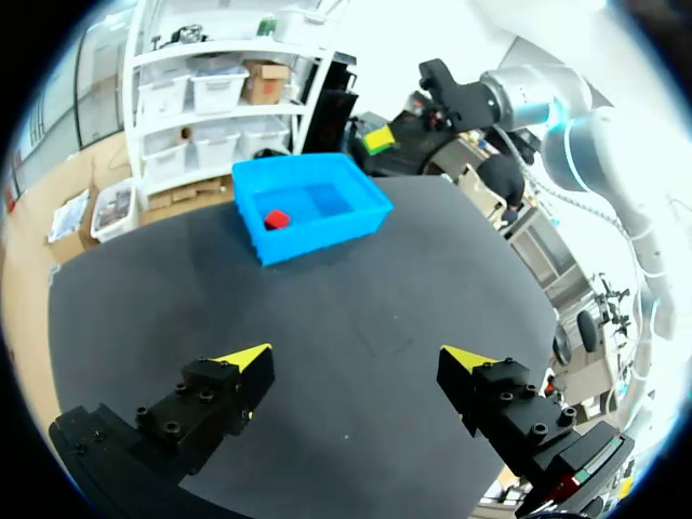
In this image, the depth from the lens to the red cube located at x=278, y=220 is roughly 31.9 centimeters.
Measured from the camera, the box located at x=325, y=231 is 32.3 centimeters away.
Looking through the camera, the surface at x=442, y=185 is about 72.1 centimeters away.
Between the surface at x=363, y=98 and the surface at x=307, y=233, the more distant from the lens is the surface at x=363, y=98.
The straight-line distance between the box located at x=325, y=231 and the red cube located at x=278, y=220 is 7.4 centimeters.
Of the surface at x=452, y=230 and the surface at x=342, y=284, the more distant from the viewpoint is the surface at x=452, y=230.
